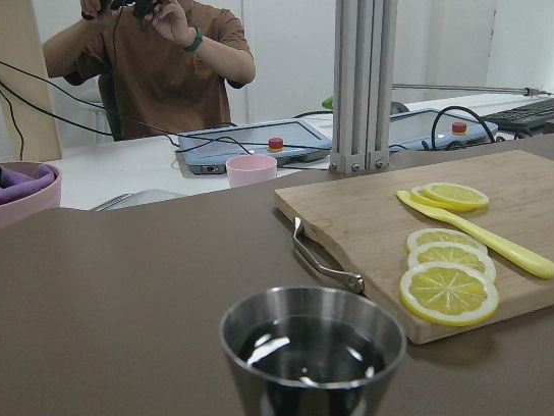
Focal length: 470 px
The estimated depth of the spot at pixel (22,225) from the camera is 18.0 in.
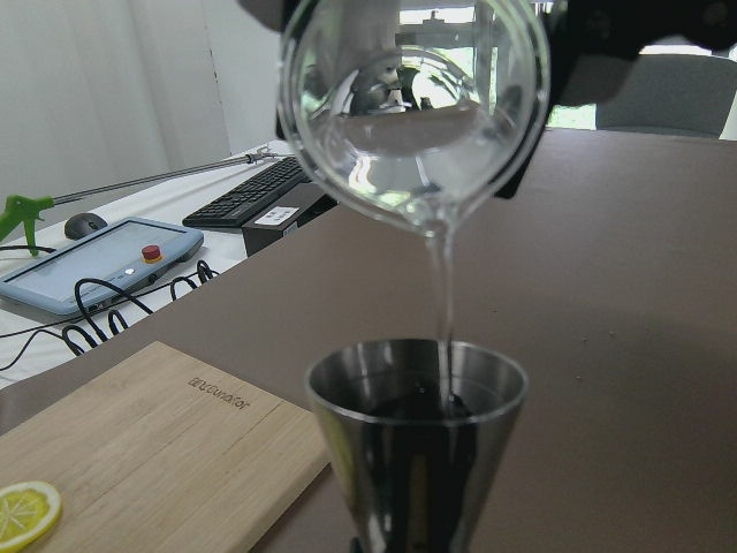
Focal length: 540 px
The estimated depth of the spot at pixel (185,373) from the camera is 19.2 in.
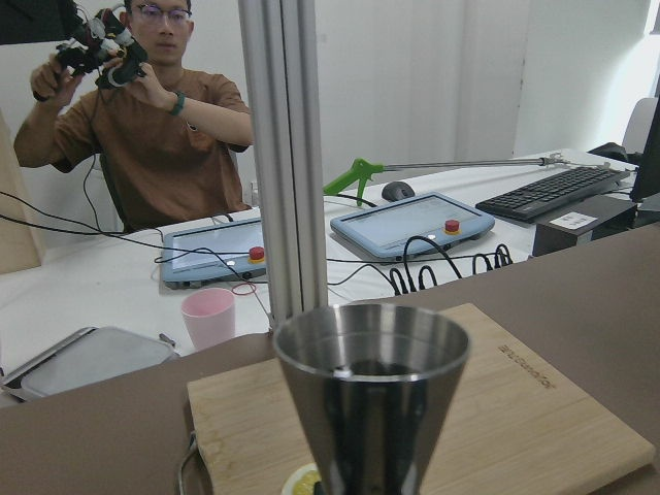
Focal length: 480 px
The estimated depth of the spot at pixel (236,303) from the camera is 32.3 in.
